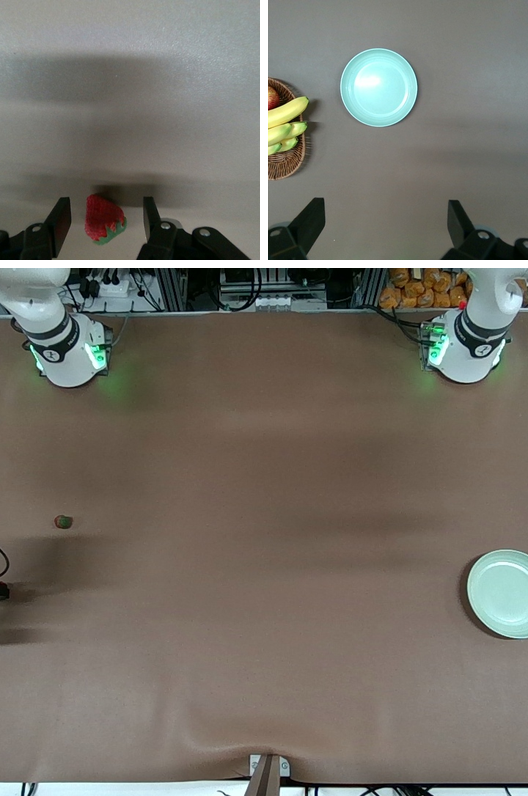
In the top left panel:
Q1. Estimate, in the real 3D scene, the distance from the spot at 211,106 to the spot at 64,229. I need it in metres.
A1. Approx. 0.130 metres

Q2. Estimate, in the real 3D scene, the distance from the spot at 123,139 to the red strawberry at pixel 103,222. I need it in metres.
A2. Approx. 0.062 metres

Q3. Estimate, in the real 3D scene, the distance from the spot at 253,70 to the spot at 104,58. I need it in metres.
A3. Approx. 0.098 metres

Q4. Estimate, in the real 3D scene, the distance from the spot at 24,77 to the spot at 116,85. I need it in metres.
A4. Approx. 0.067 metres

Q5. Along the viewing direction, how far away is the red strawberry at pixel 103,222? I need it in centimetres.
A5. Approx. 15.2 centimetres

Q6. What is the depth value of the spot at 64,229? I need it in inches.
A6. Approx. 5.5 inches

